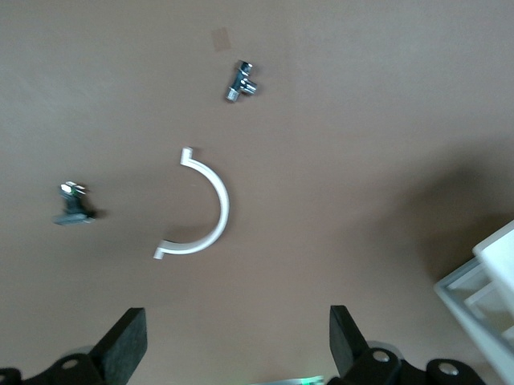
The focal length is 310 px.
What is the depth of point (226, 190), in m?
0.51
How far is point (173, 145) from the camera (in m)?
0.49
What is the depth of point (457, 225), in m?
0.55
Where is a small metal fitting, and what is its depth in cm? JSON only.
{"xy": [239, 82], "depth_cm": 45.9}
